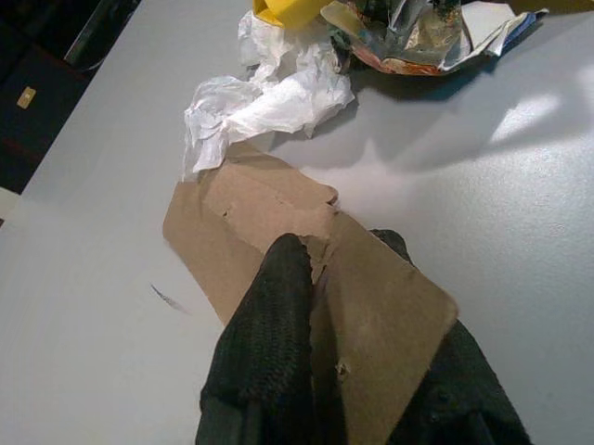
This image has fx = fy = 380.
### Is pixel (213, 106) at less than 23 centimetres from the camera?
yes

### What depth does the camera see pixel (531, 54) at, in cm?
10.2 centimetres

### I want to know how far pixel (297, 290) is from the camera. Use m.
0.072 metres

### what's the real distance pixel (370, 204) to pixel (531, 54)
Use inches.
2.3 inches

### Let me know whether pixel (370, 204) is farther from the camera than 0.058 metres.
yes

